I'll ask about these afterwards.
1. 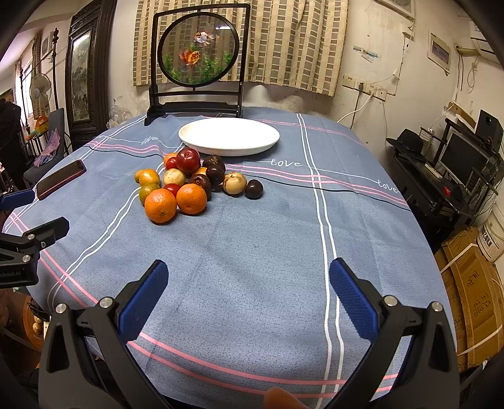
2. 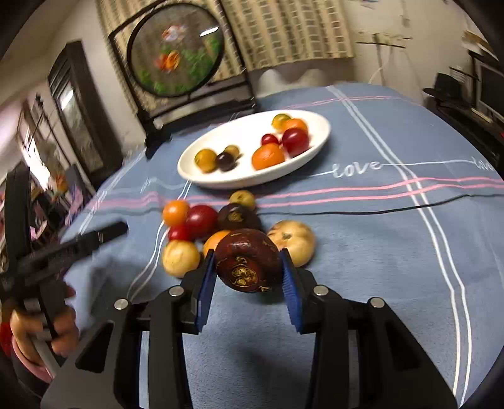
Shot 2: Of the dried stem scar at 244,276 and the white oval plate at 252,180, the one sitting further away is the white oval plate.
